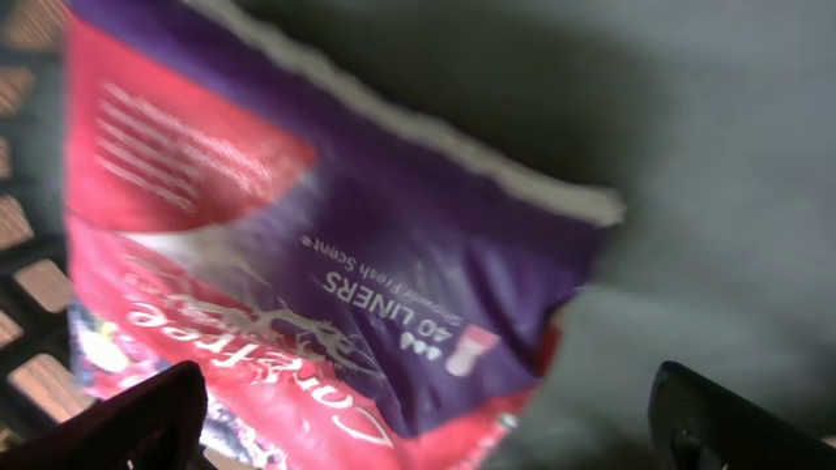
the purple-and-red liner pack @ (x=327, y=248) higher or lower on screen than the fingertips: higher
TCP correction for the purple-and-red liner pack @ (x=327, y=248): 1.0 inches left and 0.7 inches up
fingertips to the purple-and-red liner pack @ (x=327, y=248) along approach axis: 1.3 inches
